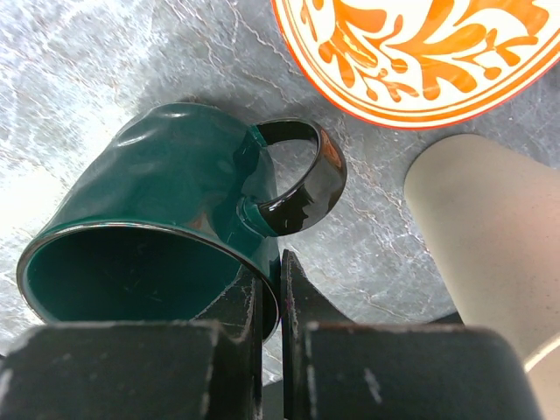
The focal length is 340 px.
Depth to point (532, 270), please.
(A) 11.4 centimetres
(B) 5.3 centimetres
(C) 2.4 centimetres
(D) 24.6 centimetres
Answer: A
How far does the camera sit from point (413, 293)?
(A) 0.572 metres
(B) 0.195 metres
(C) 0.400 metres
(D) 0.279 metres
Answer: D
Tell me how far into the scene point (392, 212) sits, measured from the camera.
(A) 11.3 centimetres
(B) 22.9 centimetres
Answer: B
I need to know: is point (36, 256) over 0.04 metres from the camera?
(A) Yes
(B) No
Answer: A
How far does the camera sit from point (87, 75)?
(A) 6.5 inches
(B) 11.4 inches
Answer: A
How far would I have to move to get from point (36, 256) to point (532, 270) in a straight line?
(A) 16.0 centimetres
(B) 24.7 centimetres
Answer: A
